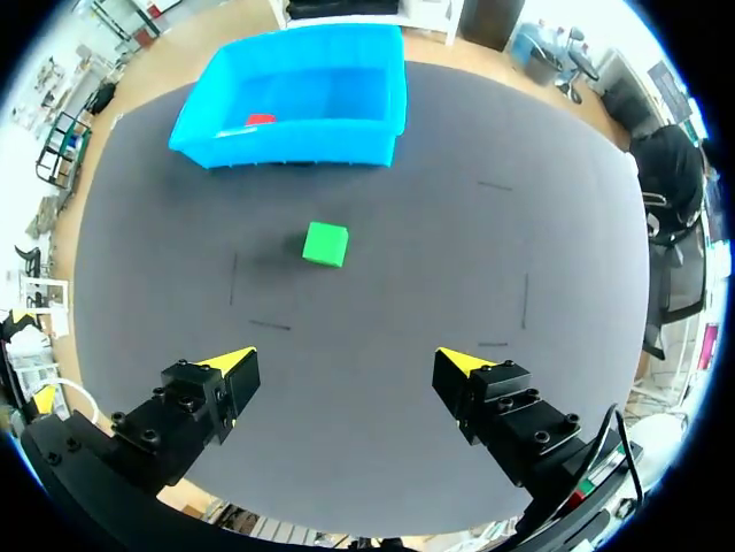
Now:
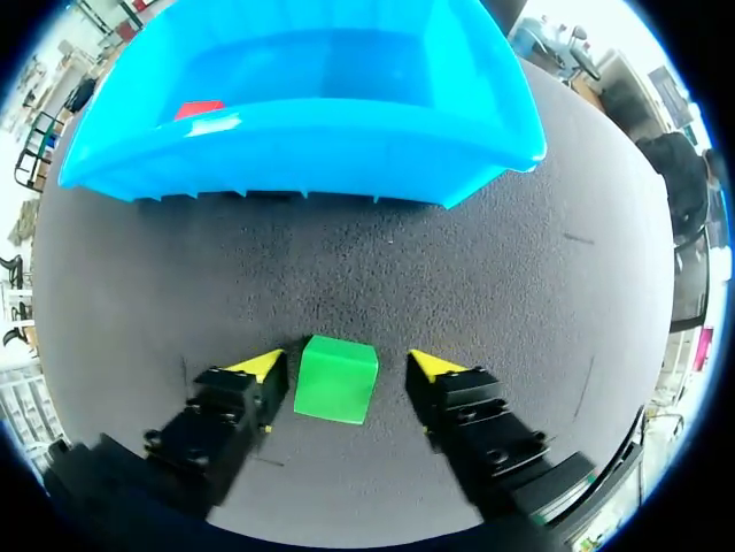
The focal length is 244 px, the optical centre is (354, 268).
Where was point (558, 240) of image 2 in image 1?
[474, 186]
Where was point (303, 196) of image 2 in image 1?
[315, 163]
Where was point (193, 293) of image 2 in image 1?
[250, 215]
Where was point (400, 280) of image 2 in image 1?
[364, 202]
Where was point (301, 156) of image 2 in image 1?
[315, 141]
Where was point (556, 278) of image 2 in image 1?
[472, 208]
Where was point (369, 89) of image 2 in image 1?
[352, 108]
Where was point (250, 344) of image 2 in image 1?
[282, 239]
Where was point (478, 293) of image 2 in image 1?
[410, 211]
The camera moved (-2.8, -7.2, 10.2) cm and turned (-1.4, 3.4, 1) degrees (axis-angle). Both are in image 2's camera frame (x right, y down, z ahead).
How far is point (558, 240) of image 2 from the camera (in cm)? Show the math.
Same point in image 1: (474, 186)
Lens distortion: too large to triangulate
Depth by eye: about 11.7 cm
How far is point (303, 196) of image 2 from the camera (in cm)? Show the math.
Same point in image 1: (315, 163)
Lens distortion: too large to triangulate
Depth by eye: about 11.8 cm
